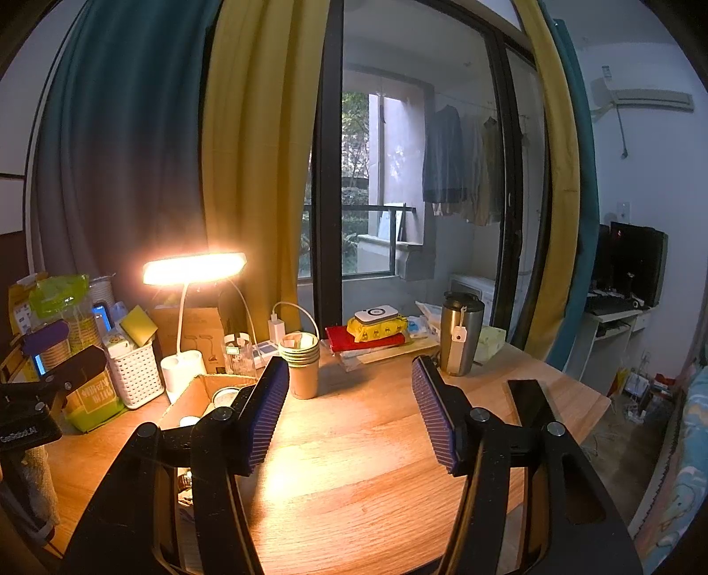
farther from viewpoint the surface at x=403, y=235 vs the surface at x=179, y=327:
surface at x=403, y=235
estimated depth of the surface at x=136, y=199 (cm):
45.1
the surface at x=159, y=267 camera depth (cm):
28.0
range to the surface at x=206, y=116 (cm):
41.5
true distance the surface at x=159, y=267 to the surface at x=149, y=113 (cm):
44.3
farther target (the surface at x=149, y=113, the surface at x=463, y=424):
surface at x=149, y=113
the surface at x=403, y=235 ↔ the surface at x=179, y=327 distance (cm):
205.9
